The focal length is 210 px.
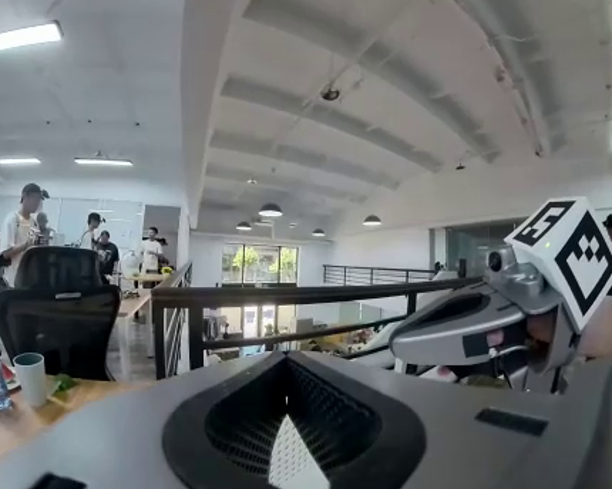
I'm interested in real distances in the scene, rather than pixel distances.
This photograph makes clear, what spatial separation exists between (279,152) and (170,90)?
257.9 cm

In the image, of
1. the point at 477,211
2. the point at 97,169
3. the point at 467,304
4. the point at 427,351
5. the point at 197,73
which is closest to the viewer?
the point at 427,351

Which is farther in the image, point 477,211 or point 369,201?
point 369,201

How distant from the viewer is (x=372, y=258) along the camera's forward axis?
6444 millimetres

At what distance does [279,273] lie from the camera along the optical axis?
5788 millimetres

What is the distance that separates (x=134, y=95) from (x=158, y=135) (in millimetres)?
1266

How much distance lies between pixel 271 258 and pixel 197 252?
195.2 centimetres

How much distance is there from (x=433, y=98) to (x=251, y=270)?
5.307 m

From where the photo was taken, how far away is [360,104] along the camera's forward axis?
3244mm

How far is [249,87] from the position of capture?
111.32 inches

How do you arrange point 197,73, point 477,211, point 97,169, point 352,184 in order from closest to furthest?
point 197,73
point 97,169
point 477,211
point 352,184

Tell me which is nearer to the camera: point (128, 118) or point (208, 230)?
point (128, 118)

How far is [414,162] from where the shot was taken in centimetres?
477.3

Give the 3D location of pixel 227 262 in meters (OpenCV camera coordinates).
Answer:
(-2.018, 0.457, 5.234)

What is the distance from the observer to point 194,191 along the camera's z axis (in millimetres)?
2962

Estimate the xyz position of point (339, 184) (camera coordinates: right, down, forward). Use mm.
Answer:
(971, -1732, 6044)

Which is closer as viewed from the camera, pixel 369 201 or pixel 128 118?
pixel 128 118

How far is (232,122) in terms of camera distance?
3.625 m

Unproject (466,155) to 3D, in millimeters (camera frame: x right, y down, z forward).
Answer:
(3900, -2129, 4441)

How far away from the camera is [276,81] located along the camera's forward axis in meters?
2.749

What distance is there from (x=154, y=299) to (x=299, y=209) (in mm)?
5579

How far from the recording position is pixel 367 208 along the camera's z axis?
677.6 centimetres

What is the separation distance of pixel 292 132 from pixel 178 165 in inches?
106.83
